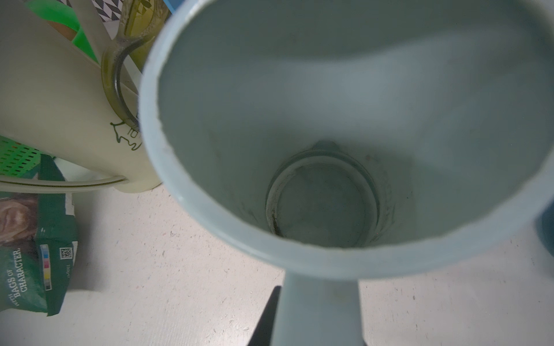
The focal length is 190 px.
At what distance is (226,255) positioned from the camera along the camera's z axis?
25.2 centimetres

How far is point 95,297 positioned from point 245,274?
21.2 cm

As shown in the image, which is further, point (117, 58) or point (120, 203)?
point (120, 203)

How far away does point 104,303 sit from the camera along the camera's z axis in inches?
10.13

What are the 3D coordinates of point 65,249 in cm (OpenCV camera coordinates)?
(-27.2, 8.4, 24.1)

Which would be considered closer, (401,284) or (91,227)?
(401,284)

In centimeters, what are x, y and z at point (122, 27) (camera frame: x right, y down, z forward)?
(-18.1, -15.6, 21.6)

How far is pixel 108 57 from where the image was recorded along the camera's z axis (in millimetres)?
207

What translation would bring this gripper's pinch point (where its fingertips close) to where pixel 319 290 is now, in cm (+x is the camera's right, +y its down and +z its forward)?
(0.4, -2.3, -4.4)

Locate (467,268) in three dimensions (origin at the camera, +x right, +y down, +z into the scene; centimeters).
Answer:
(19.7, 9.1, 20.8)

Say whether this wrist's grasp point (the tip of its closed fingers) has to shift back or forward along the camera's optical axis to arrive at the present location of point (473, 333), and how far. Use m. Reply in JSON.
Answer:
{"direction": "forward", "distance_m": 0.095}

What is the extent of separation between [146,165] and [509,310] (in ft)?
1.47

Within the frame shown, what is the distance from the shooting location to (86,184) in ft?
0.74

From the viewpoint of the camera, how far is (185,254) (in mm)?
262

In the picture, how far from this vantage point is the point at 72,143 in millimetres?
211

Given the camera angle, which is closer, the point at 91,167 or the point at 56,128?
the point at 56,128

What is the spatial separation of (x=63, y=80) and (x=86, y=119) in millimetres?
37

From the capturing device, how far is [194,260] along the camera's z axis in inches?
10.12

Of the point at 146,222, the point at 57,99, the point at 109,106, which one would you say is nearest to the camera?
the point at 57,99

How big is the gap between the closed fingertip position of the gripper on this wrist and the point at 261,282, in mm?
160

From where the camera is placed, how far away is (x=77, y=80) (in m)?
0.20

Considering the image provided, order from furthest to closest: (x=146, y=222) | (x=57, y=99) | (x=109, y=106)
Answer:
(x=146, y=222) > (x=109, y=106) > (x=57, y=99)

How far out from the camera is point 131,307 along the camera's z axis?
9.86 inches

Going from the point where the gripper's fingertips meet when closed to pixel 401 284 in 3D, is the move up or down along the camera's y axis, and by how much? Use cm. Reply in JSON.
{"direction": "down", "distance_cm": 5.8}

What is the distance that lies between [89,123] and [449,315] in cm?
42.4

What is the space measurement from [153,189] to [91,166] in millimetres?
77

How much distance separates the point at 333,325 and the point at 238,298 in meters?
0.22
